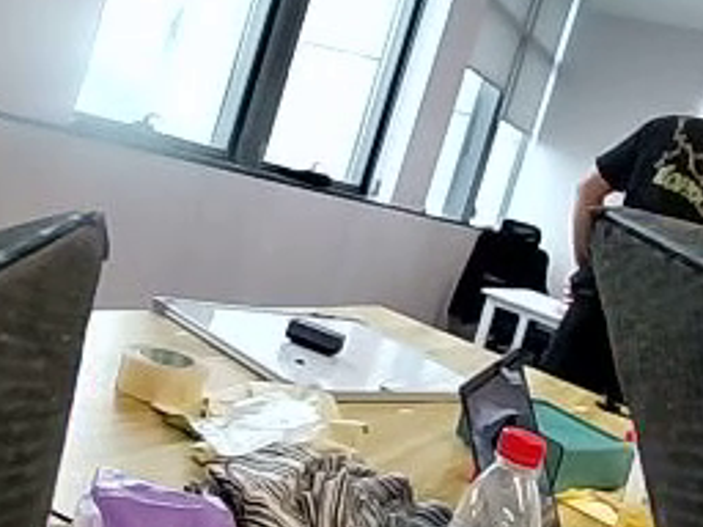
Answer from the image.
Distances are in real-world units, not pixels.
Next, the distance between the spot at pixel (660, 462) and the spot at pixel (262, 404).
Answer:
97.4 cm
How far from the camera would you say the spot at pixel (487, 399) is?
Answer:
84.0 cm
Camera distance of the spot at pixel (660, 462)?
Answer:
8.7 cm
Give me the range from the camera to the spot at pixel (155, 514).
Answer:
65.4 cm
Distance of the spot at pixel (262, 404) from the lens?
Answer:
103.9 cm
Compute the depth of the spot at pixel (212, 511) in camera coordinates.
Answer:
66.7 cm
